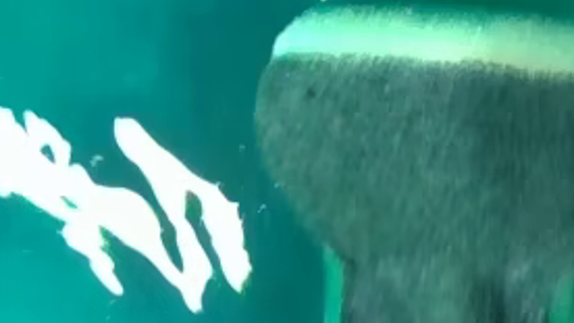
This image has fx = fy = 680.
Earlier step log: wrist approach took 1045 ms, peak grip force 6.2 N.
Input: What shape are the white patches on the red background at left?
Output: Irregular streaks, but the background is teal, not red.
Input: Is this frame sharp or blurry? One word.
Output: Blurry
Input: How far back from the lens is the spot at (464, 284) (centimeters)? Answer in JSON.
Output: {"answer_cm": 9.0}
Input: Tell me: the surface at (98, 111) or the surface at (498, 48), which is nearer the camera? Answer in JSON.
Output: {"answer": "surface at (498, 48)"}
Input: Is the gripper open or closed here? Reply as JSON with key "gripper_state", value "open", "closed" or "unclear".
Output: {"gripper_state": "unclear"}
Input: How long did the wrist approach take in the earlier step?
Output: The wrist approach took 1045 ms.
